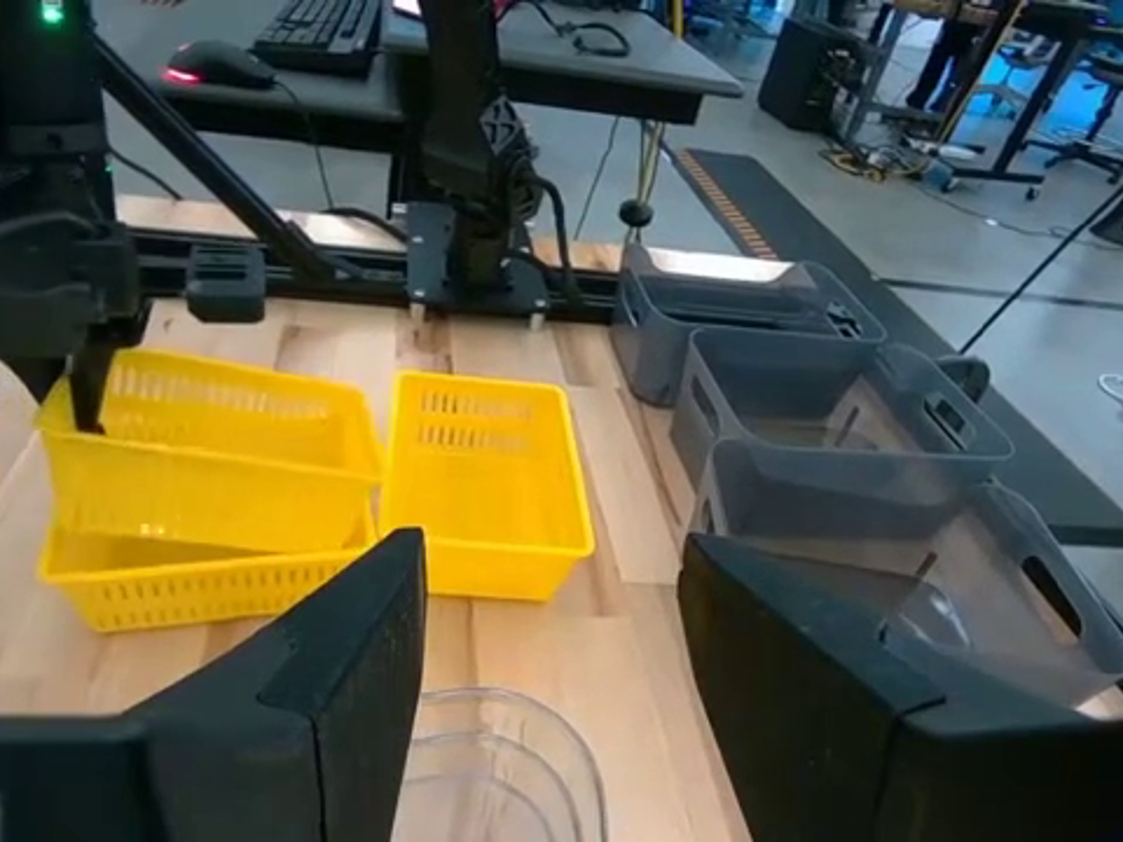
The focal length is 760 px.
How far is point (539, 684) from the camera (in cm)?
39.3
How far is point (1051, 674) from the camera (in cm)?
37.7
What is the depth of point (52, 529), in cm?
35.2
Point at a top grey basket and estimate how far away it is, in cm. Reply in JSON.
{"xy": [784, 307], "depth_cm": 70.2}
